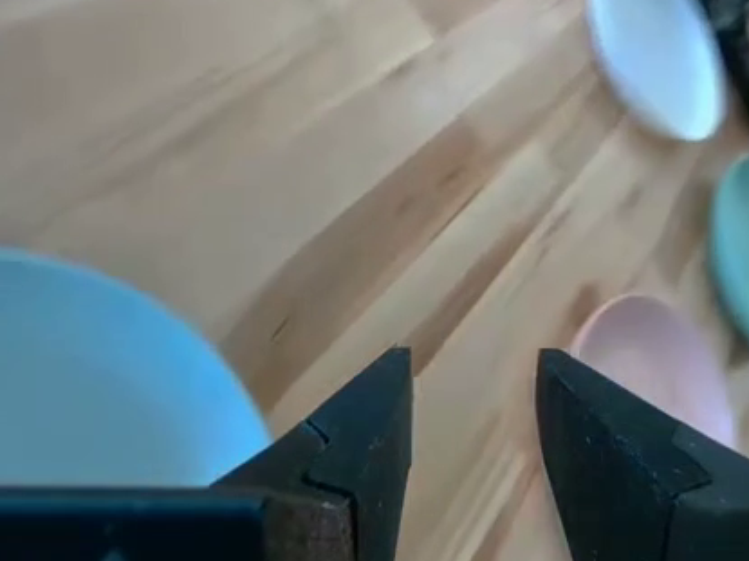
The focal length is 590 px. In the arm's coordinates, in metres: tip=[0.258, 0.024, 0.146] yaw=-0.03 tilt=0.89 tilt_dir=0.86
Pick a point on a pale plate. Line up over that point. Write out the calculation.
Pale plate: pixel (20, 368)
Going straight down, the gripper lands at: (226, 415)
Offset right in the picture ≈ -0.065 m
Offset up in the picture ≈ 0.013 m
Picture right, in the arm's axes = (cos(yaw), sin(yaw)) = (cos(-0.03), sin(-0.03)) = (1.000, -0.030)
Picture up, in the arm's axes = (-sin(yaw), cos(yaw)) = (0.030, 1.000)
Move = offset right × picture right + offset up × picture up = -0.065 × (1.000, -0.030) + 0.013 × (0.030, 1.000) = (-0.065, 0.015) m
Target = tip + move = (0.258, 0.024) + (-0.065, 0.015) = (0.193, 0.039) m
Length of the move = √((-0.065)² + 0.015²) = 0.067 m
Lined up before the move (within 0.02 m)? 0.067 ≥ 0.02, so no
